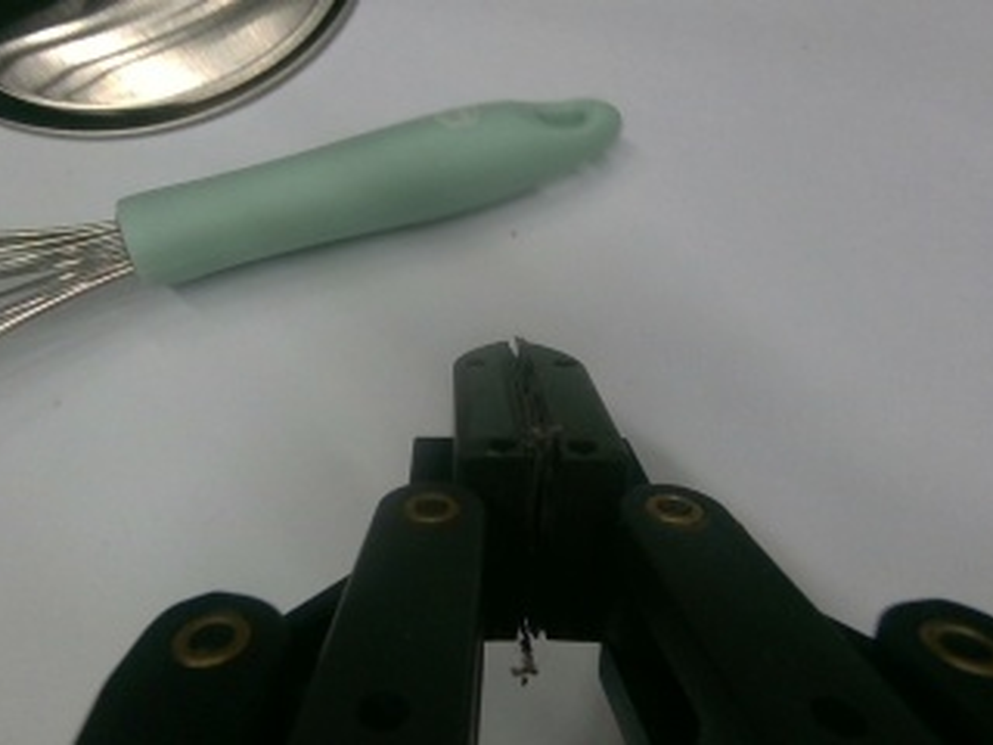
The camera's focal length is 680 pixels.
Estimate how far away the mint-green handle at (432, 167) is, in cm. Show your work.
Physical span ≈ 13.0 cm
Edges: (124, 244), (618, 121)
Apparent span = √((618 - 124)² + (244 - 121)²) = 509 px
Depth = focal length · physical span / apparent span = 680 · 13.0 / 509 = 17.4 cm
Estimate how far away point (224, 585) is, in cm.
14.7
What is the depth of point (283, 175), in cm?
16.3
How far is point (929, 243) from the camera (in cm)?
18.0
